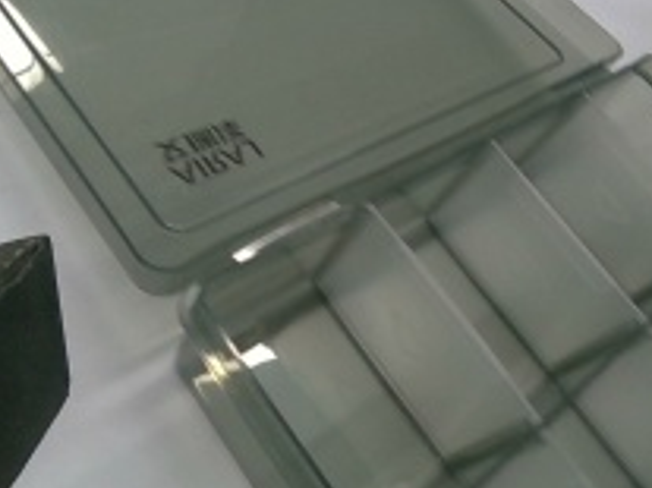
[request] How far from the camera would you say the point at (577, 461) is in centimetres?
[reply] 19.6
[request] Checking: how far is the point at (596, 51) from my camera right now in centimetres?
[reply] 30.5
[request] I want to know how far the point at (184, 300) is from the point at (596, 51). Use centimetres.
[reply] 24.4
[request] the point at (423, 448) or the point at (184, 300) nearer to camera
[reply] point at (184, 300)
